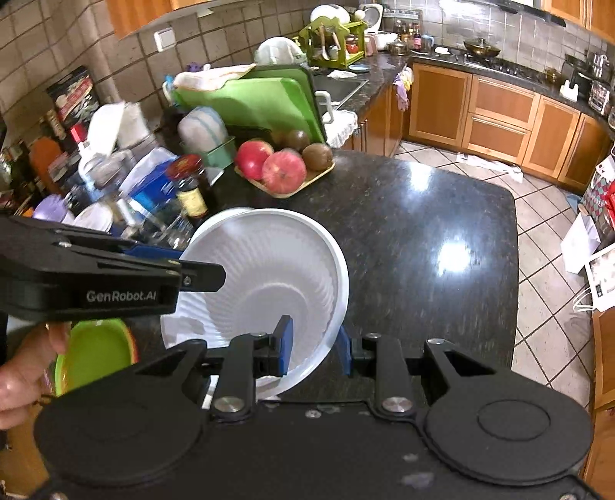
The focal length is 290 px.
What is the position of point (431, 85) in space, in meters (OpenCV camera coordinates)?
(0.951, -1.368, 1.932)

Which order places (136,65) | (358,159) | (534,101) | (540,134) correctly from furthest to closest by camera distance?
(540,134), (534,101), (136,65), (358,159)

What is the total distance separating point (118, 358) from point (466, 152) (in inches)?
109.13

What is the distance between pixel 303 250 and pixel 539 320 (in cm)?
172.5

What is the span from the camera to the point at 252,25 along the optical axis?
3.649ft

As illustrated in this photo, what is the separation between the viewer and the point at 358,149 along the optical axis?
1308 mm

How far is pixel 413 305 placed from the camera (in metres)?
0.368

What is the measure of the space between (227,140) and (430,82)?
2063 mm

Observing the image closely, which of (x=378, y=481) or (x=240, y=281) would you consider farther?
(x=240, y=281)

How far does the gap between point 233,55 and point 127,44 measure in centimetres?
59.1

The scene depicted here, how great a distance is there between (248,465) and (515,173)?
109.99 inches

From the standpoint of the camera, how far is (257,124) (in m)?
0.681

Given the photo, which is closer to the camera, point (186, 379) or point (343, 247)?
point (186, 379)

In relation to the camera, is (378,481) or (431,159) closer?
(378,481)

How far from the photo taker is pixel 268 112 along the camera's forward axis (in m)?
0.620

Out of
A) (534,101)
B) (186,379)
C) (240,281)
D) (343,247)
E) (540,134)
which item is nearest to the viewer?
(186,379)

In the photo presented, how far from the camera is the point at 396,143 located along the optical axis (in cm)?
221.6

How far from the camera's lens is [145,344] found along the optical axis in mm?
366

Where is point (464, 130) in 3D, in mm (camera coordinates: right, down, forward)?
(1298, -1061, 2101)

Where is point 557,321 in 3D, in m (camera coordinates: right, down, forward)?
(1.426, 0.409, 1.209)

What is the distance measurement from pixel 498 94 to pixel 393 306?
2.292m

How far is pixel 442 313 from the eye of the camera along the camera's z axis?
0.354m

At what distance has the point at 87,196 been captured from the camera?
0.530 metres
